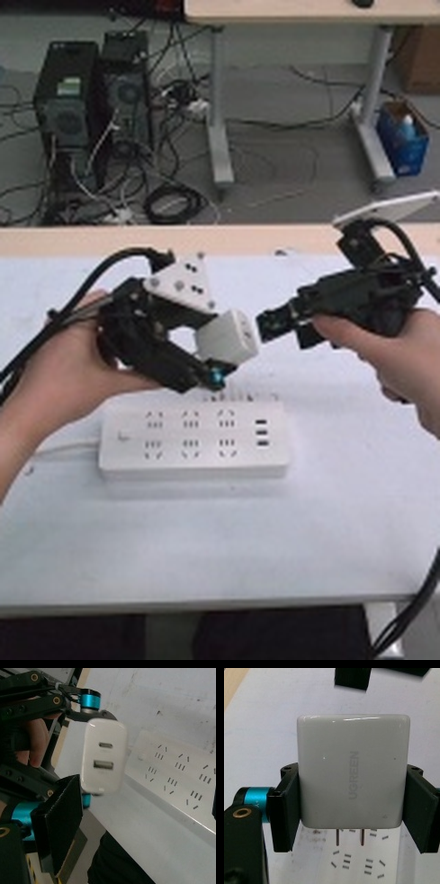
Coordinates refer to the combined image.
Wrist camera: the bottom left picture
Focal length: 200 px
**Question:** How far is the strip seen at column 207, row 783 from me, looking through this camera? Measure in cm.
**Answer:** The depth is 24.1 centimeters.

**Question:** So how far away from us is pixel column 54, row 711 in this picture? Measure in cm.
**Answer:** About 15.6 centimeters.

**Question:** Figure out whether pixel column 123, row 687 or pixel column 170, row 730 is nearer the camera.
**Answer:** Pixel column 170, row 730, by the look of it.

**Question:** Give me the depth of pixel column 184, row 742. Measure in cm.
**Answer:** The depth is 30.3 centimeters.

**Question:** Camera-to-pixel column 113, row 737 range? Measure in cm.
**Answer:** That's 14.5 centimeters.

**Question:** Please tell me the depth of pixel column 174, row 818 as seen from the camera. Measure in cm.
**Answer:** Approximately 29.9 centimeters.

